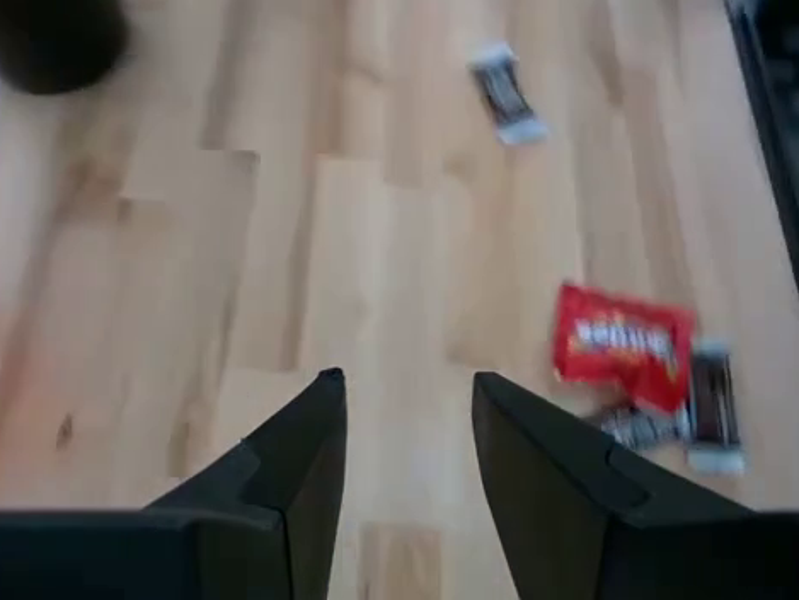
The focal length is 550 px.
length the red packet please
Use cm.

8.0 cm

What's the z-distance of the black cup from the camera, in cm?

35.0 cm

